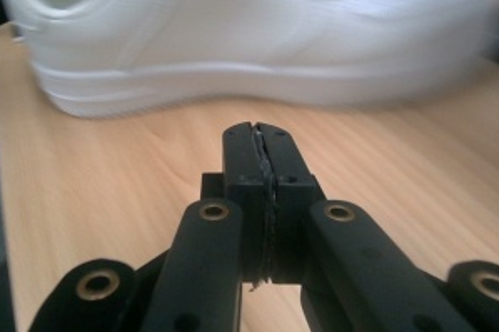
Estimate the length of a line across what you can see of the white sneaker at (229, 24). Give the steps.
True size ~ 26.1 cm
Edge pixels: (15, 24), (494, 24)
Size in pixels = 494 - 15 = 479 px
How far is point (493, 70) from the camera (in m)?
0.216
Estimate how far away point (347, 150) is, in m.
0.195
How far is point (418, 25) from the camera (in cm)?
18.0
